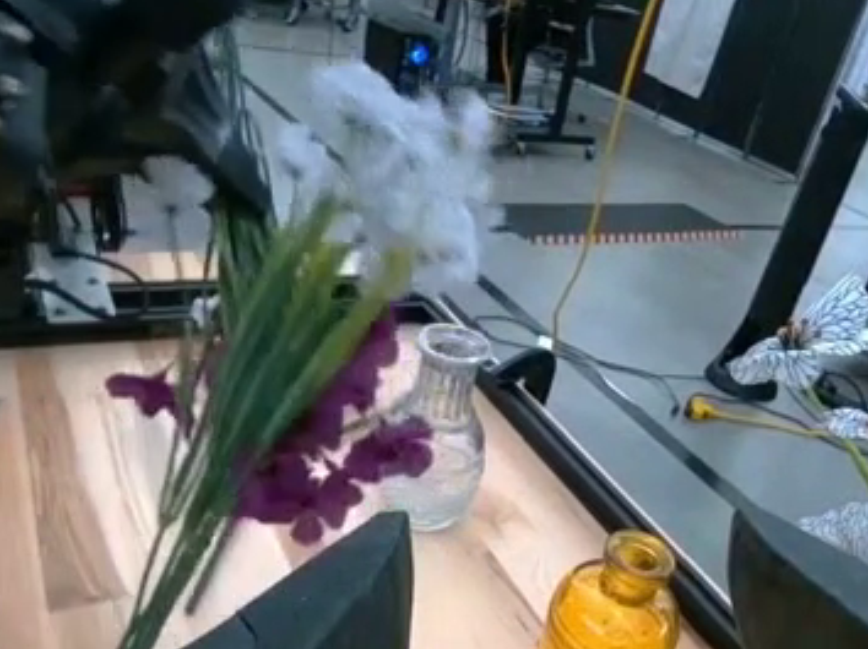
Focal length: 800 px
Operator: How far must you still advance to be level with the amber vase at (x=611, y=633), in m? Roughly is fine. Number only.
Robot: 0.22
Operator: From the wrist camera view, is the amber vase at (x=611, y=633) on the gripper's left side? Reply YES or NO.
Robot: NO.
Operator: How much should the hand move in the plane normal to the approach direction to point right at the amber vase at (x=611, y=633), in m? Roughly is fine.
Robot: right by 0.04 and down by 0.18
